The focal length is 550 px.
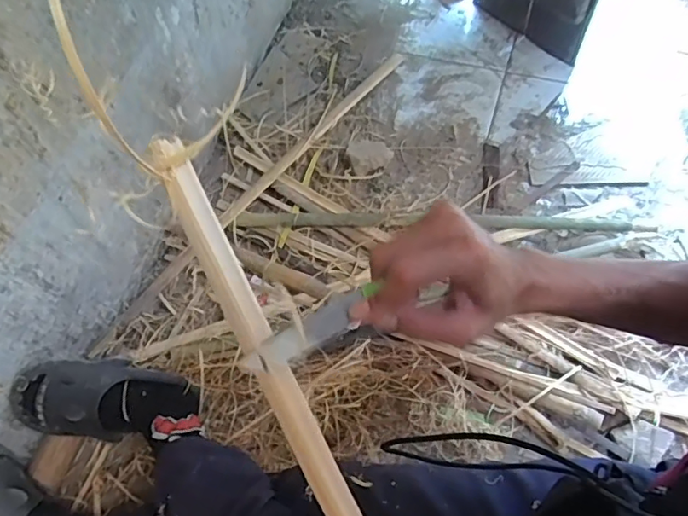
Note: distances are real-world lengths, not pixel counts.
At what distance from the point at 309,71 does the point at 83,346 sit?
0.874m

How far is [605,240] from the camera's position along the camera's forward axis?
1.124m

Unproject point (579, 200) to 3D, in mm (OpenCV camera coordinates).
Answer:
(523, -125, 1207)

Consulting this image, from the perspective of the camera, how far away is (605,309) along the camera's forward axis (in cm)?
43.3

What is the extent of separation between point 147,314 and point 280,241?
0.997 ft

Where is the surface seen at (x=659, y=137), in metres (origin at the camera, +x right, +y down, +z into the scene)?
(0.738, -0.279, 1.276)

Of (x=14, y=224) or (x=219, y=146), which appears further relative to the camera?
(x=219, y=146)

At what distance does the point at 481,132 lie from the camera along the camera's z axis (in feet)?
4.349

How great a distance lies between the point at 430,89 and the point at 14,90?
3.088 ft

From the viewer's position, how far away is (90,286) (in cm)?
101.6

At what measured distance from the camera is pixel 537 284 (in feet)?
1.311

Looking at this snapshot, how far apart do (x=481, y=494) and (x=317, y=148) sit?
88.4cm

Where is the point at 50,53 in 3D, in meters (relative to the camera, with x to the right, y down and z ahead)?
(-0.423, -0.293, 0.827)

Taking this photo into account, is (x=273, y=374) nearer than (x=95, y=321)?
Yes

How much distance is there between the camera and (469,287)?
1.142 feet

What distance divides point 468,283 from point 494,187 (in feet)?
3.081

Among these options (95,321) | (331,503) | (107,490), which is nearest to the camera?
(331,503)

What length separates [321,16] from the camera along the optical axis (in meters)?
1.593

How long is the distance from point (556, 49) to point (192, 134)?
92.3 cm

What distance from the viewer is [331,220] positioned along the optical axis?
1.179 metres

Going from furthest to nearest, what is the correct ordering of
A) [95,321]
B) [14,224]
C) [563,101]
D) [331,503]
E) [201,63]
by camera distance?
[563,101]
[201,63]
[95,321]
[14,224]
[331,503]

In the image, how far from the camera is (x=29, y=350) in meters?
0.903

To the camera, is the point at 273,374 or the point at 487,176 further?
the point at 487,176
